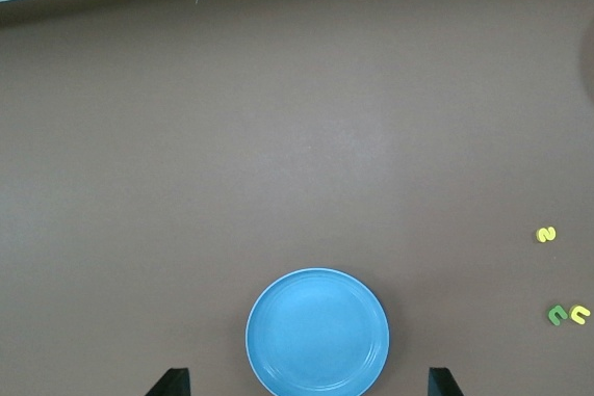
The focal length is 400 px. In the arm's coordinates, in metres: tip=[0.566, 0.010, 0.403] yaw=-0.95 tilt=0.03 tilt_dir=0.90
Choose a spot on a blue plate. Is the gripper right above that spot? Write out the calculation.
Blue plate: at (317, 325)
Going straight down, the gripper lands at: (332, 251)
Error right in the picture ≈ -0.021 m
Error up in the picture ≈ -0.104 m
Picture right, in the arm's axes = (cos(yaw), sin(yaw)) = (cos(-0.95), sin(-0.95)) = (0.582, -0.813)
Picture up, in the arm's axes = (-sin(yaw), cos(yaw)) = (0.813, 0.582)
Move = error right × picture right + error up × picture up = -0.021 × (0.582, -0.813) + (-0.104) × (0.813, 0.582) = (-0.097, -0.043) m
New position = tip + move = (0.566, 0.010) + (-0.097, -0.043) = (0.469, -0.033) m
Distance to move = √((-0.097)² + (-0.043)²) = 0.106 m
Lined up (within 0.02 m)? 0.106 ≥ 0.02, so no
